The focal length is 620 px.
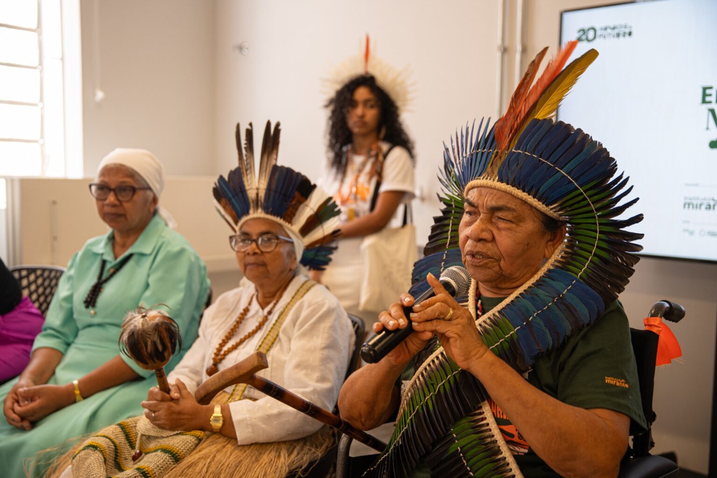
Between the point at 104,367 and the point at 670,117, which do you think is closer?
the point at 104,367

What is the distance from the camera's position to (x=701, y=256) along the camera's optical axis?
2.86 meters

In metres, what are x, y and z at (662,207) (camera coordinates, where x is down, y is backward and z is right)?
(-0.15, -2.96, 1.46)

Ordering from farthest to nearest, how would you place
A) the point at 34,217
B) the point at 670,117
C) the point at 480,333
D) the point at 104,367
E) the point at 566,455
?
the point at 34,217, the point at 670,117, the point at 104,367, the point at 480,333, the point at 566,455

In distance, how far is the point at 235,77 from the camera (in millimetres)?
5586

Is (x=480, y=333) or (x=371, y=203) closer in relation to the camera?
(x=480, y=333)

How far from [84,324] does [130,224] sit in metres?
0.47

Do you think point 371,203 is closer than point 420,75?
Yes

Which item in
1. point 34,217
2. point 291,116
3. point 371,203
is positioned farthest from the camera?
point 291,116

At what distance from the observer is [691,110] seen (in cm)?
284

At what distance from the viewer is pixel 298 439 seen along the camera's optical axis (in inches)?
78.4

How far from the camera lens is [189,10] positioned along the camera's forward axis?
5.45m

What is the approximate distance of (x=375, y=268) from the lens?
3.40 m

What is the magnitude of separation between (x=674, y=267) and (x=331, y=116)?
6.84 ft

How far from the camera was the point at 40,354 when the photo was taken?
102 inches

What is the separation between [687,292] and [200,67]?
4385 mm

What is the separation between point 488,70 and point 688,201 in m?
1.45

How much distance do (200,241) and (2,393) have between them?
2.68 metres

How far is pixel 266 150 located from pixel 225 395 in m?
0.90

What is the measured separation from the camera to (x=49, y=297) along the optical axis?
3186 mm

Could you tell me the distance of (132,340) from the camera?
1.62 meters

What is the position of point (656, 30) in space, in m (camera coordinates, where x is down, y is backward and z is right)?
(-0.99, -2.93, 1.41)

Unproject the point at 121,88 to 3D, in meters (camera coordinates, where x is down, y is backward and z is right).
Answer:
(-1.22, -4.98, -1.92)
